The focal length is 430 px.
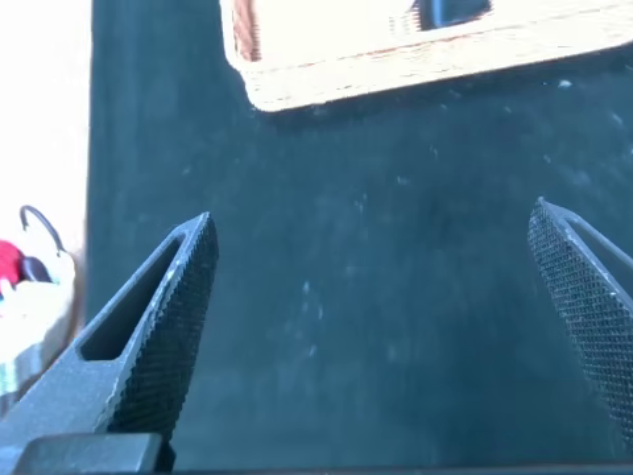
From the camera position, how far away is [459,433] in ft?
1.090

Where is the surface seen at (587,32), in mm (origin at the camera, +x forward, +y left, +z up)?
(367, -244, 185)

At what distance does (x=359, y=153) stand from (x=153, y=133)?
22.1 cm

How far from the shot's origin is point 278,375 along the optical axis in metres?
0.369

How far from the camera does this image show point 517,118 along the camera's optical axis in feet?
1.301

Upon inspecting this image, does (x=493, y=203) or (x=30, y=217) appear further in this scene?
(x=30, y=217)

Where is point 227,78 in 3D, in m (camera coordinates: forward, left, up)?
(0.464, 0.095, 0.172)

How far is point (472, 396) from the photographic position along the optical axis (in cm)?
33.8

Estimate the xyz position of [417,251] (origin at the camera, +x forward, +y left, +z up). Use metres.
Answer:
(0.378, -0.091, -0.012)

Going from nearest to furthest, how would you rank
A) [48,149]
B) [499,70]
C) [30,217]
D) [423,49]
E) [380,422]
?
1. [380,422]
2. [423,49]
3. [499,70]
4. [30,217]
5. [48,149]

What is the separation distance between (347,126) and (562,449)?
33.5 cm

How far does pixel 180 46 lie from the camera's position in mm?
487

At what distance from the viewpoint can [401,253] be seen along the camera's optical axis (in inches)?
14.95

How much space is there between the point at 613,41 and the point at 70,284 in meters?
1.135

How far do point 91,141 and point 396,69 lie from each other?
33.0 cm

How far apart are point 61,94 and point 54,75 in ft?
0.218

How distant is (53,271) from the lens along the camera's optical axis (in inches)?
42.03

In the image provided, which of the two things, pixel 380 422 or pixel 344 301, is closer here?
pixel 380 422

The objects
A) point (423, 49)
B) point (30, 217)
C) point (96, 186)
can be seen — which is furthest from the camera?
point (30, 217)

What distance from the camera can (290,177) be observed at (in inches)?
16.50

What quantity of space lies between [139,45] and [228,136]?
0.172 meters

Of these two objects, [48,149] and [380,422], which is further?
[48,149]

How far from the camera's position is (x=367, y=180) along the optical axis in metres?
0.405
